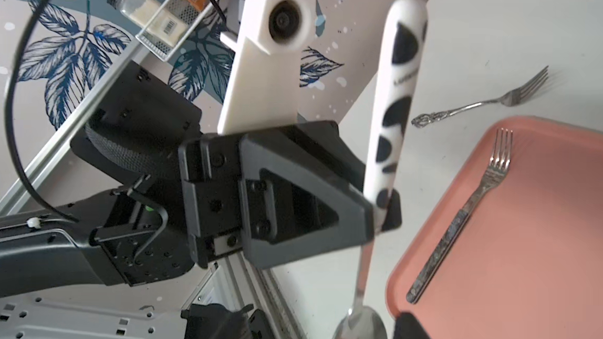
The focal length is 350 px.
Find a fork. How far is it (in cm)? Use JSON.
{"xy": [497, 168], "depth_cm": 41.9}
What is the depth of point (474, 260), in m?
0.38
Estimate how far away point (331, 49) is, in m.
0.76
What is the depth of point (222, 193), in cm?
18.7
